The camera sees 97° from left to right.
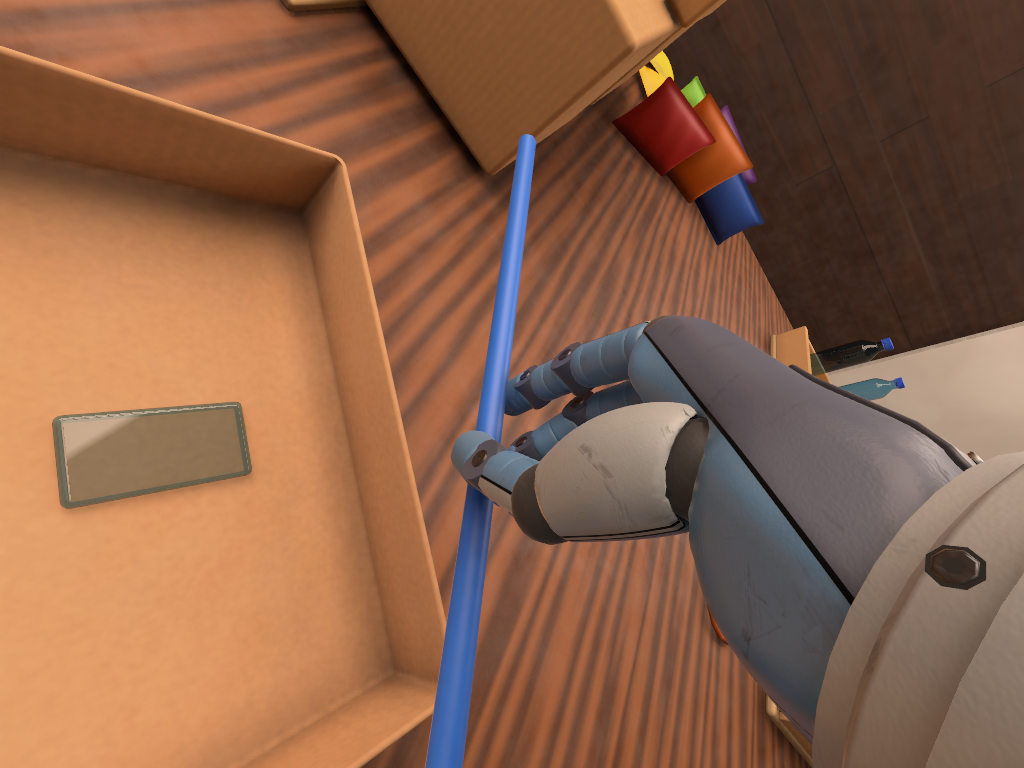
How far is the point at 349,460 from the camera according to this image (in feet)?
1.15

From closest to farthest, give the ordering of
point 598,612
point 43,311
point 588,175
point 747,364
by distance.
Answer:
point 747,364
point 43,311
point 598,612
point 588,175

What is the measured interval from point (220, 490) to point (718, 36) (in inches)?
77.89

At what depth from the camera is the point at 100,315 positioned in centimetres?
27.0

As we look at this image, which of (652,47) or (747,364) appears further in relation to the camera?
(652,47)

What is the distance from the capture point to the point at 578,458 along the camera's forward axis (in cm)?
8.8

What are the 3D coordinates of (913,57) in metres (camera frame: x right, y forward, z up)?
(1.233, 1.394, 1.002)

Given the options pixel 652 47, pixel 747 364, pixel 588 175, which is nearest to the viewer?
pixel 747 364

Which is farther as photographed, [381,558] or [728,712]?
[728,712]

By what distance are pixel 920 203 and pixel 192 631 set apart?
224.6cm

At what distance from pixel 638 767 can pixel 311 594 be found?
0.42 meters

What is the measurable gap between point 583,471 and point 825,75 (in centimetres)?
202.4

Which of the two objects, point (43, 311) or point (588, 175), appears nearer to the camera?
point (43, 311)

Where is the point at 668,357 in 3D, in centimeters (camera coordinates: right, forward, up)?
(3.4, 9.8, 0.6)

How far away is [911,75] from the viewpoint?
4.655 ft

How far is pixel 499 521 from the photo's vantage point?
0.45 meters

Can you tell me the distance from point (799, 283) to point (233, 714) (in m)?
2.24

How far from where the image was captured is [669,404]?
0.08 meters

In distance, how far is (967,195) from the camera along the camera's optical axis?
1.54 meters

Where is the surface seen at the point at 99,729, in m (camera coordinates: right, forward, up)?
(-0.203, 0.223, -0.170)

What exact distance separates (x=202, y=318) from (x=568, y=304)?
18.08 inches

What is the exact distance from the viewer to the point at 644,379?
3.98 inches

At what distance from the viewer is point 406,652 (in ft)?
1.03
